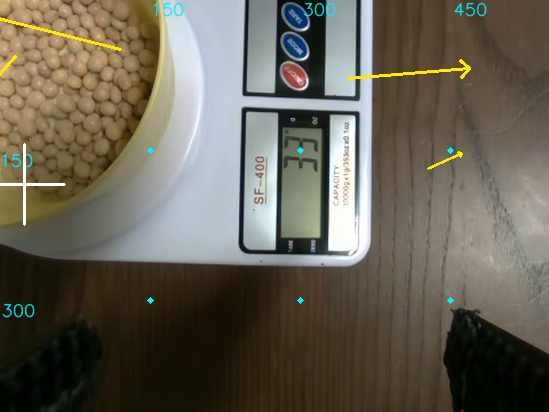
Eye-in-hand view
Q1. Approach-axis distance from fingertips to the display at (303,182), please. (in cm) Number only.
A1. 9.1

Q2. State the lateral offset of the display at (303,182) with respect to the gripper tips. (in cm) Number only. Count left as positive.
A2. -1.4

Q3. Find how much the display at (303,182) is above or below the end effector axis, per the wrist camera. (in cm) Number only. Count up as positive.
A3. 0.5

